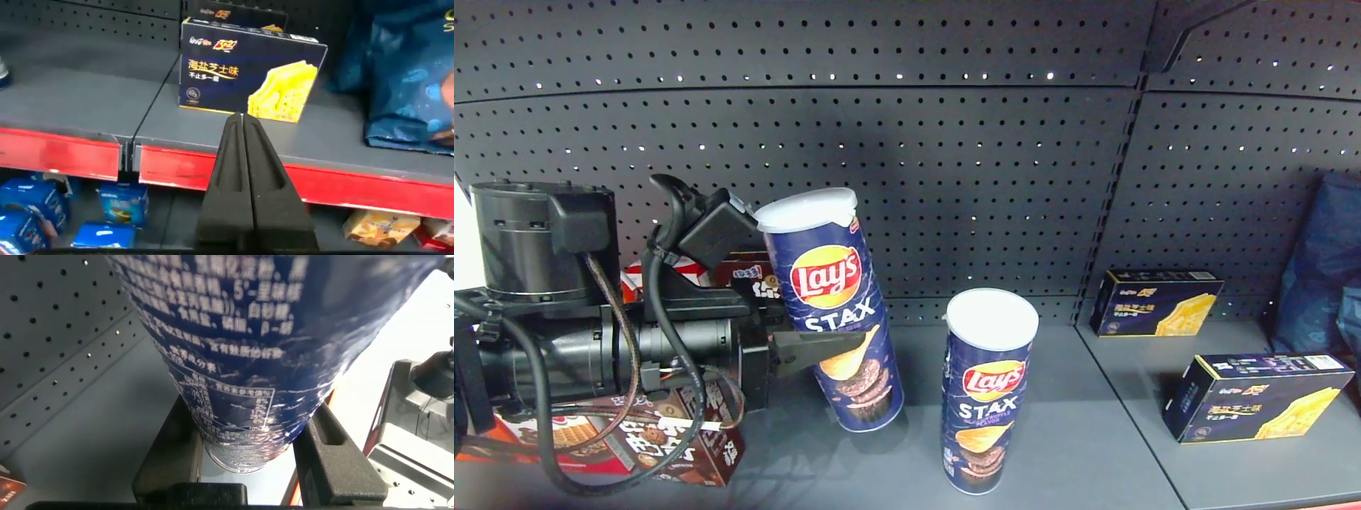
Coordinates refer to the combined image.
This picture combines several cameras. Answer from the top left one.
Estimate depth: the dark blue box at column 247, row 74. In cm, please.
Approx. 28.1cm
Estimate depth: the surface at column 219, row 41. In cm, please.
Approx. 26.1cm
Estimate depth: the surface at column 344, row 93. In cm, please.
Approx. 41.9cm
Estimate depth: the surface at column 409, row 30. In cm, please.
Approx. 30.8cm
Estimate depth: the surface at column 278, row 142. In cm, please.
Approx. 27.8cm
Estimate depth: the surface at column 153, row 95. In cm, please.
Approx. 32.2cm
